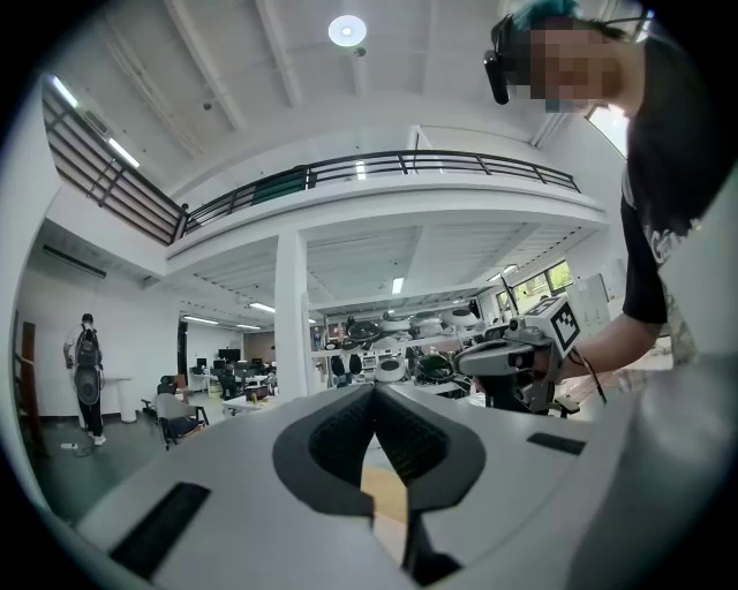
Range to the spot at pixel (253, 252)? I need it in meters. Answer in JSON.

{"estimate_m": 1.847}

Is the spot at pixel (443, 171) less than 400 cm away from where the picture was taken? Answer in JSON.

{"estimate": true}

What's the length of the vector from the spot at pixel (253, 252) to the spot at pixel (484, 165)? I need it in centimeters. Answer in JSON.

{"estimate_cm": 335.3}

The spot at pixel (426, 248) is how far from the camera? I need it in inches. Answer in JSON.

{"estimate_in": 98.8}

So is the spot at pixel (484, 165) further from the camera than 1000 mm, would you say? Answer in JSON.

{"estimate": true}

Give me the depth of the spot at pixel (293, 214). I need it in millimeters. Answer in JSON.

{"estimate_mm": 1677}

